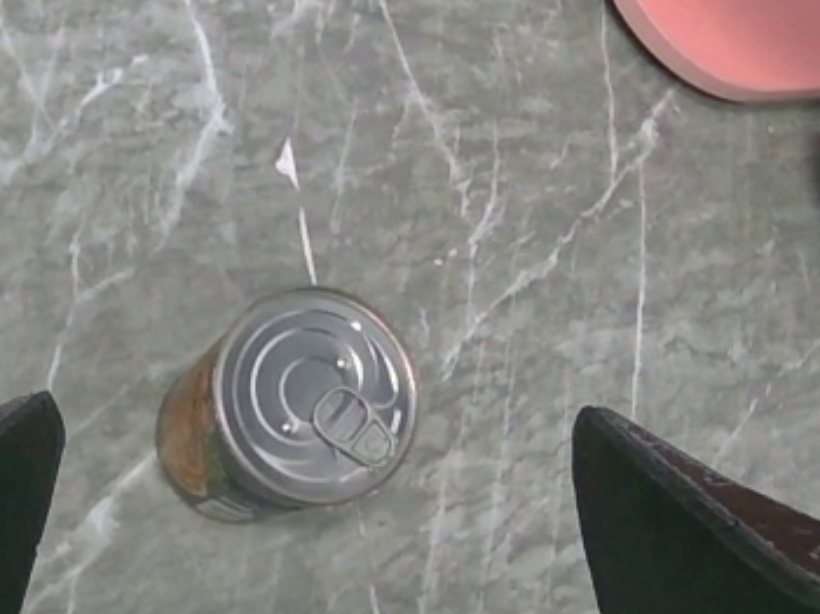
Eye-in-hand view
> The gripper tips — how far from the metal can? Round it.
16 cm.
